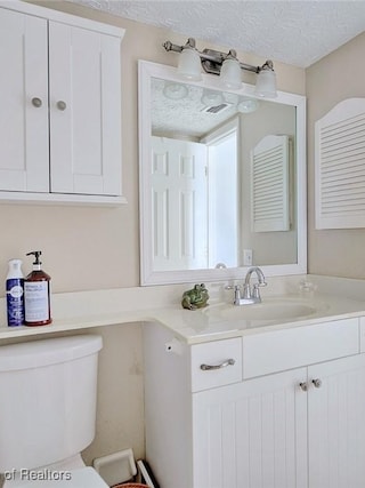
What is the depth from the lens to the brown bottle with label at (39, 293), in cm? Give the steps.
Opposite edges: (37, 250), (39, 326)
Actual size parallel to the image plane ≈ 26.8 cm
Size in the image = √((39 − 37)² + (326 − 250)²) = 76 px
Focal length ≈ 350 px
Distance = focal length × actual size ÷ size in the image = 350 × 26.8 ÷ 76 = 123.4 cm
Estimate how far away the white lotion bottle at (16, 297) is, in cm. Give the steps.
Opposite edges: (14, 258), (15, 326)
Actual size parallel to the image plane ≈ 23.9 cm
Size in the image = √((15 − 14)² + (326 − 258)²) = 68 px
Distance = focal length × actual size ÷ size in the image = 350 × 23.9 ÷ 68 = 123.0 cm
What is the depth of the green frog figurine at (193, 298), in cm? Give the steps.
Opposite edges: (181, 296), (209, 296)
Actual size parallel to the image plane ≈ 12.2 cm
Size in the image = 209 − 181 = 28 px
Distance = focal length × actual size ÷ size in the image = 350 × 12.2 ÷ 28 = 152.5 cm
